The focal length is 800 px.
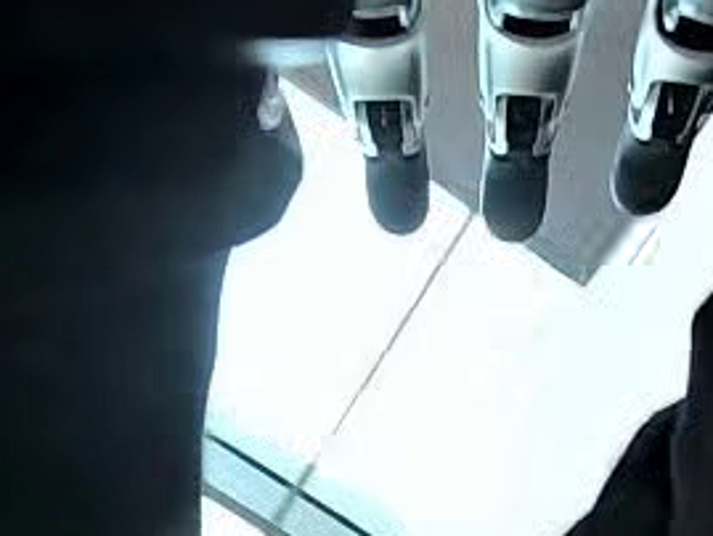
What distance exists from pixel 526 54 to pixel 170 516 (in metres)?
0.124

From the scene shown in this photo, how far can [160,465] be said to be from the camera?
0.063 meters

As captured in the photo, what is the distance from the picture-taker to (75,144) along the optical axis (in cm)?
5.3

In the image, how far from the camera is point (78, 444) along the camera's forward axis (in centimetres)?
5.8

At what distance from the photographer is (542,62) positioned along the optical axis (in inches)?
6.43

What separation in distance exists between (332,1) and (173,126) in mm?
16

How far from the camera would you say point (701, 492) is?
0.224 metres

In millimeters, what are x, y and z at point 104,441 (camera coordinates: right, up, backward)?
(-18, -13, -59)

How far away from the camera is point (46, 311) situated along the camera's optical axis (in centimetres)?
5.4

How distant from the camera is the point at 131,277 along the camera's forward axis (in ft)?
0.186

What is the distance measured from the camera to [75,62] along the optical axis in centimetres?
5.2

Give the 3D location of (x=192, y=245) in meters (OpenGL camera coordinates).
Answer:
(-0.011, 0.001, -0.059)

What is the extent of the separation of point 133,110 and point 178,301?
0.043ft

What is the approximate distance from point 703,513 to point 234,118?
20.8 cm

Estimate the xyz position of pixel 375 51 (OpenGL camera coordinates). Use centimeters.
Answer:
(0.4, 4.0, -16.5)

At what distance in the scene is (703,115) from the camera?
161mm
